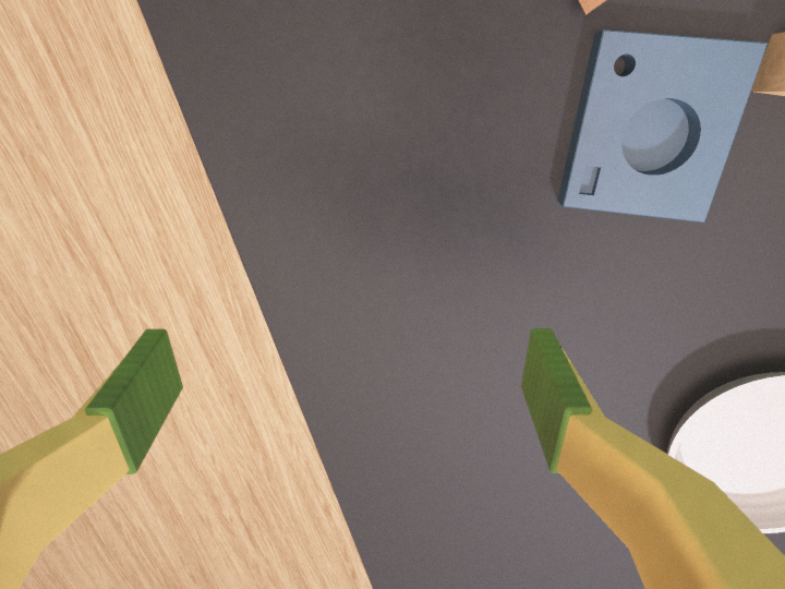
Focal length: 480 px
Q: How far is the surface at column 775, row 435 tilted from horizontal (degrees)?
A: 0°
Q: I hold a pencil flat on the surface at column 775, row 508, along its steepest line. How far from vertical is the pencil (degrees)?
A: 33°
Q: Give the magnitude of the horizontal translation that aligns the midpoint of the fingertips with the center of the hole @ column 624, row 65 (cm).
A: 11.6 cm
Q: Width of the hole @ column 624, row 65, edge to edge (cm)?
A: 0.9 cm
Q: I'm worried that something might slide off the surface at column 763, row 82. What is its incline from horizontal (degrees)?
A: 90°
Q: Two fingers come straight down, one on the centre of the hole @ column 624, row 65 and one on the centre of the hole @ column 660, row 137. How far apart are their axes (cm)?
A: 3.5 cm
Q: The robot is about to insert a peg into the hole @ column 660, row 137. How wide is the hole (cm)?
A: 3.2 cm
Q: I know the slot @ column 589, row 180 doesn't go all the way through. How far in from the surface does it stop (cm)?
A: 0.5 cm
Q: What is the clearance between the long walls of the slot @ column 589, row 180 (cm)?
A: 0.7 cm
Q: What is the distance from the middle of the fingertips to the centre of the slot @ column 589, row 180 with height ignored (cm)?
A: 8.8 cm
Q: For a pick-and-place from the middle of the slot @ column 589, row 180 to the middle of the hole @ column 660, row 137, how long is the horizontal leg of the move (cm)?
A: 3.3 cm
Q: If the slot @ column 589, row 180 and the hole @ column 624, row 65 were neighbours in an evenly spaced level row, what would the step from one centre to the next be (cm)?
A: 4.9 cm
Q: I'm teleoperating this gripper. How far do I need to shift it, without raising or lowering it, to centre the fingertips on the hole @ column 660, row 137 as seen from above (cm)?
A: 12.0 cm
